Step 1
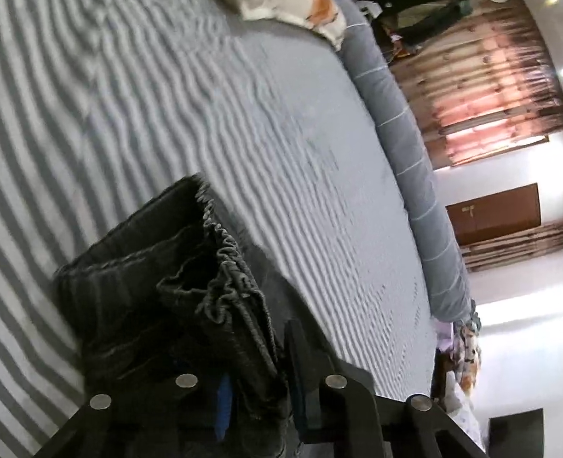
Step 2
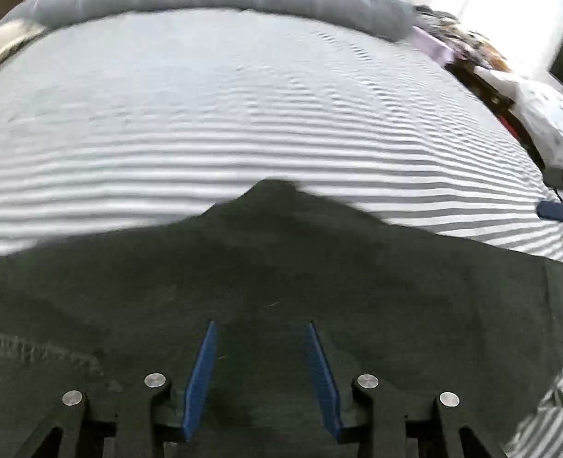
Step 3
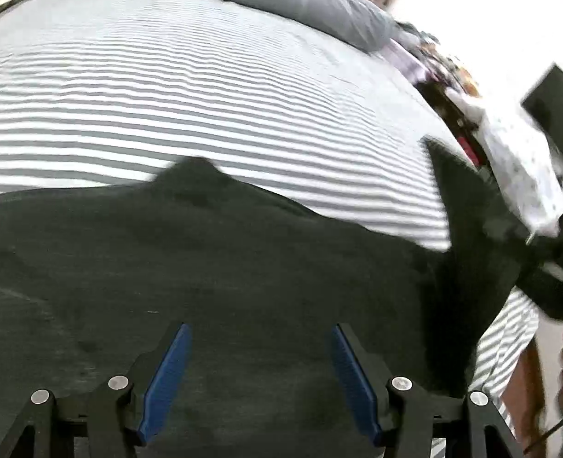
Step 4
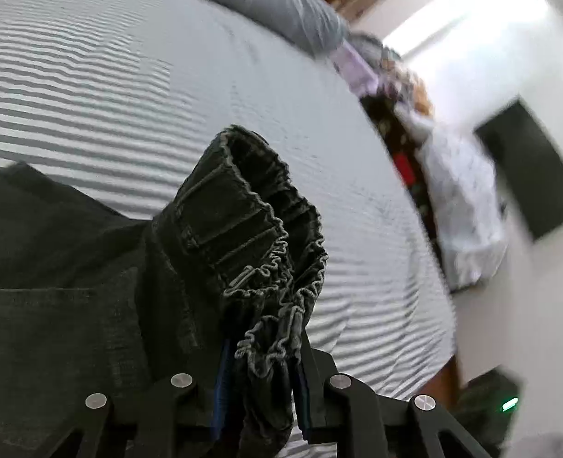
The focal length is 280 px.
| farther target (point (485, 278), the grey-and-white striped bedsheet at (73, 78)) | point (485, 278) |
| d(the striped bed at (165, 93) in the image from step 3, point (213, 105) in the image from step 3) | 5.4cm |
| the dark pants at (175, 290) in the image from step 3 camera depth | 15.4cm |
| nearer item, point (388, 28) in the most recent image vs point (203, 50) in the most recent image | point (203, 50) in the most recent image |
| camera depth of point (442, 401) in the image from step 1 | 147.9cm |
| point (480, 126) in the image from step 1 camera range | 245.2cm |
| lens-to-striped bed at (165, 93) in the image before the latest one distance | 26.0cm |
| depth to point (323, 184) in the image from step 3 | 27.5cm |
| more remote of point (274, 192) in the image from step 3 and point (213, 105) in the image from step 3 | point (213, 105) in the image from step 3 |
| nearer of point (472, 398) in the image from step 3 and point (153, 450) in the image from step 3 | point (472, 398) in the image from step 3 |
